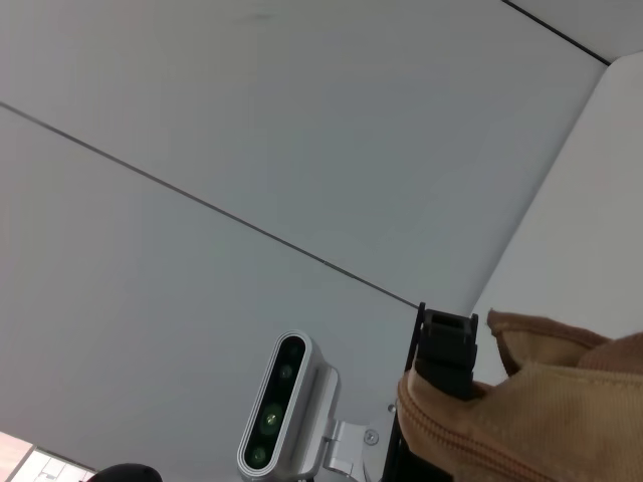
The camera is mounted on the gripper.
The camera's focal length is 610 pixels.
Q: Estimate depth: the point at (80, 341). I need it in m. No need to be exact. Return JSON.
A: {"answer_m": 0.78}
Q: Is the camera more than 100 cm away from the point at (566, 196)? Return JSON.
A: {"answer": false}
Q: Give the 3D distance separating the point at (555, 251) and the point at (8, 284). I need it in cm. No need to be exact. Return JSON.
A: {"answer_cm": 66}
